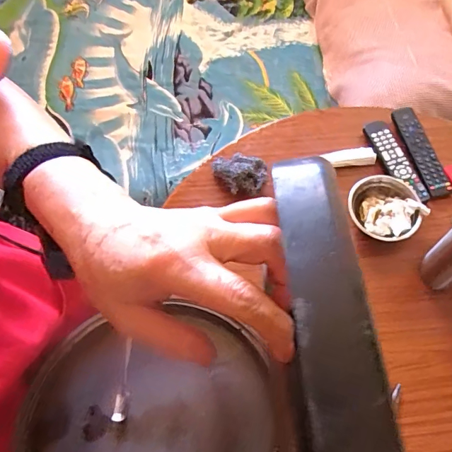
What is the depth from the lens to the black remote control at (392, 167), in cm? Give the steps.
Opposite edges: (373, 122), (422, 202)
Physical size parallel to the image plane ≈ 17.6 cm
Apparent size = √((422 − 373)² + (202 − 122)²) = 94 px
Focal length ≈ 420 px
Distance from the camera = focal length × physical size ÷ apparent size = 420 × 17.6 ÷ 94 = 78.6 cm
